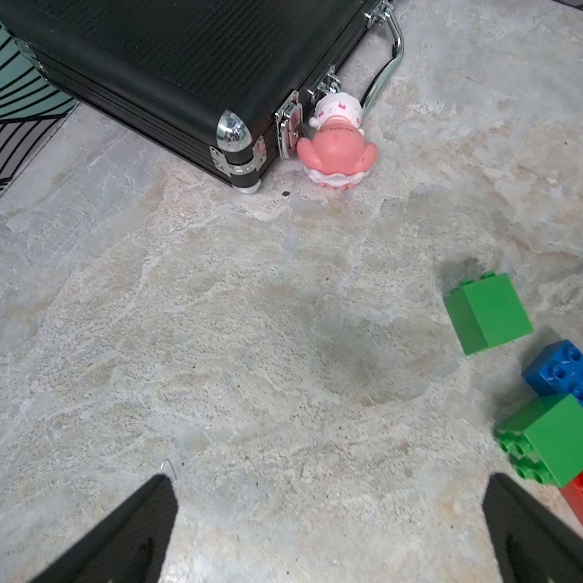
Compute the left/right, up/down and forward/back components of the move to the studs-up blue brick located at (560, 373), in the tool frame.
Right 14.5 cm, down 4.4 cm, forward 10.0 cm

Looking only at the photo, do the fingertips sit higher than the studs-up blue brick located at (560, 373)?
No

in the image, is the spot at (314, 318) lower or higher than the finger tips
Higher

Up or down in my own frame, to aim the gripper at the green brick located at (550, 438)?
Down

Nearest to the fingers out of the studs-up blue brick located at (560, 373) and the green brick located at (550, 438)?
The green brick

